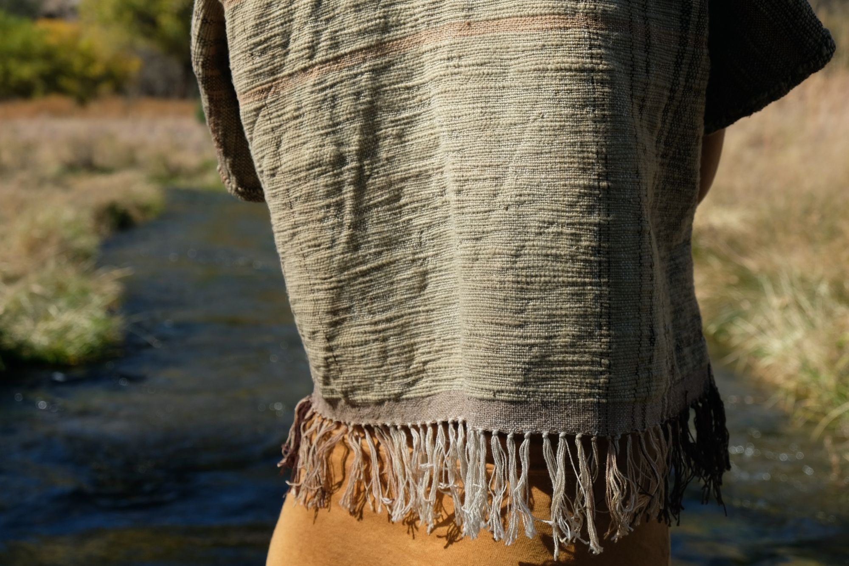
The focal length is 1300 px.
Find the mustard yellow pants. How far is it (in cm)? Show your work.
Pixel: (442, 541)
Opposite edges: (276, 531), (666, 544)
Apparent span = √((666 - 276)² + (544 - 531)²) = 390 px
Real span ≈ 36.0 cm
Distance = focal length × real span / apparent span = 1300 × 36.0 / 390 = 120.0 cm
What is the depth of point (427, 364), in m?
1.176
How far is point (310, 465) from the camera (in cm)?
123.9
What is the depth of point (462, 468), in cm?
112.8
